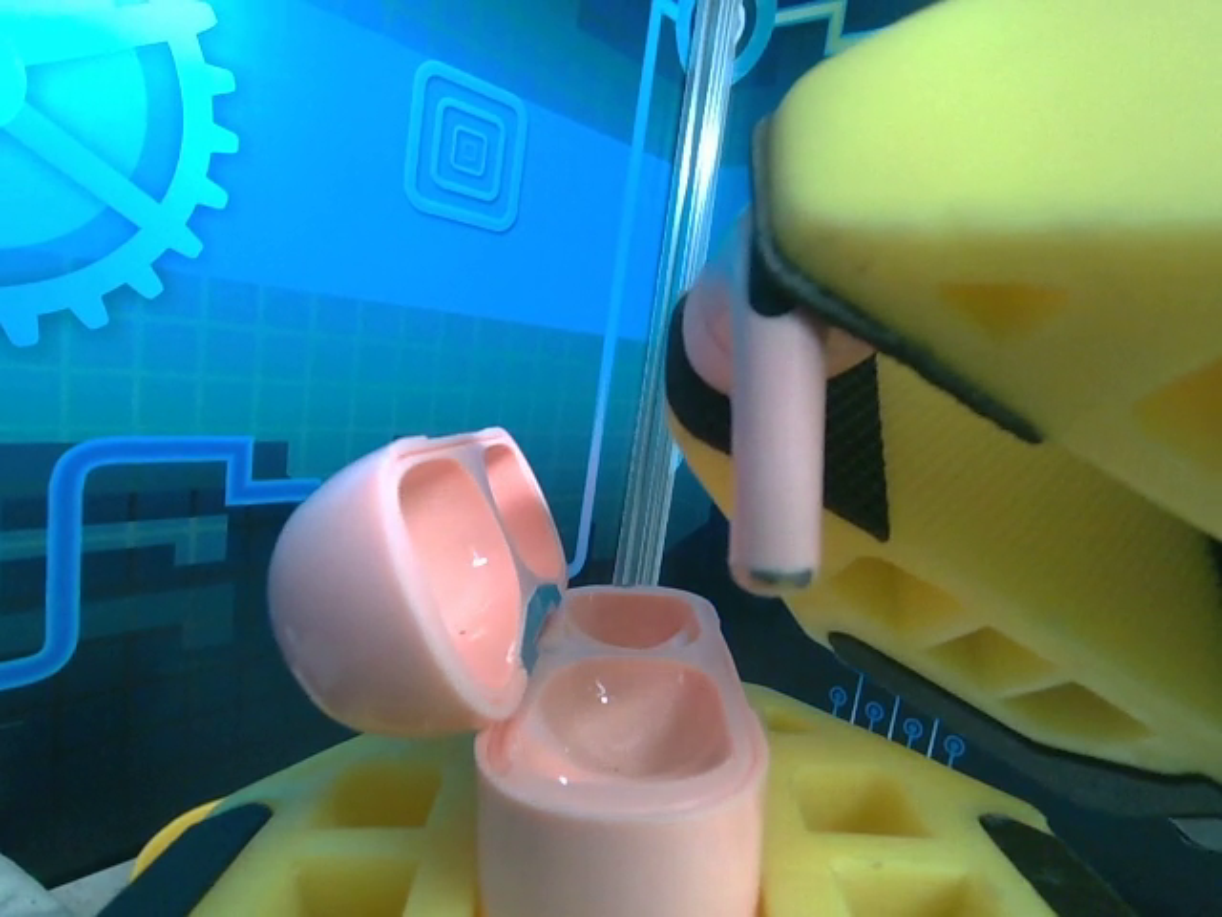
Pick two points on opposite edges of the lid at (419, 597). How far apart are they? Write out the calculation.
Real size ~ 2.4 cm
Endpoints: (401, 441), (435, 733)
Size in the image = sqrt((435 - 401)**2 + (733 - 441)**2) = 294 px
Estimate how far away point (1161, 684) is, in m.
0.063
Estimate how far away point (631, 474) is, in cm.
83.9
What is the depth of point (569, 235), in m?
0.715
